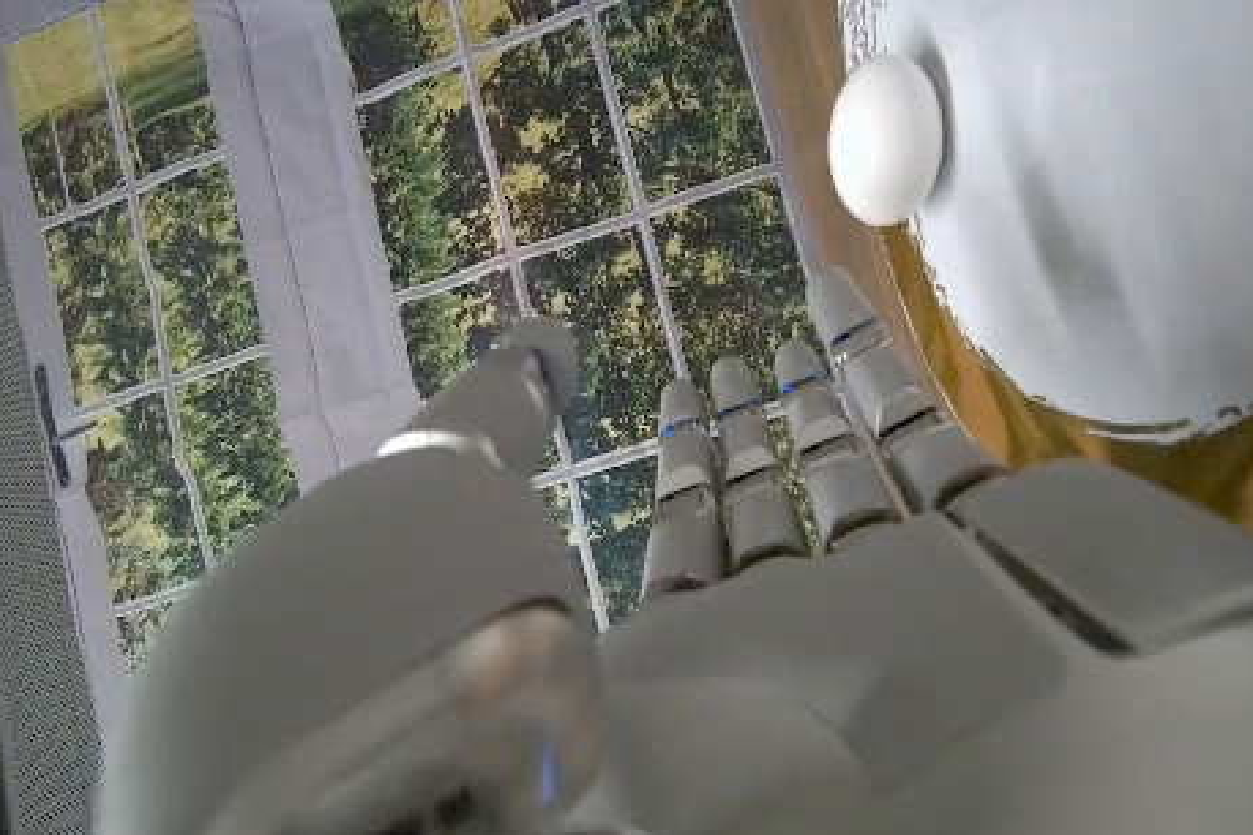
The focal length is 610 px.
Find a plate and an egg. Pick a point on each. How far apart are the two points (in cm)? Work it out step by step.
Plate: pixel (1210, 214), depth ≈ 12.6 cm
Egg: pixel (885, 137), depth ≈ 22.5 cm
Difference across the image ≈ 6.8 cm
Depth difference = 22.5 - 12.6 = 9.9 cm
Straight-line distance = √(difference across the image² + depth difference²) = √(6.8² + 9.9²) = 12.0 cm
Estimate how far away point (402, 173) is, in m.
0.61
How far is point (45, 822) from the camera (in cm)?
110.7
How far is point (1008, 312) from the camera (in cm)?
21.9
